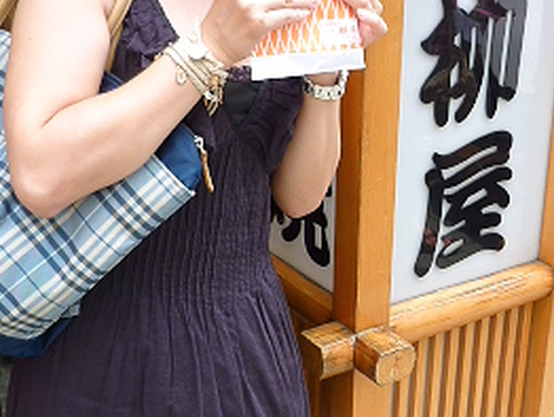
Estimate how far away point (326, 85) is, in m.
1.011
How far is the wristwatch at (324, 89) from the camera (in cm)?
102.0
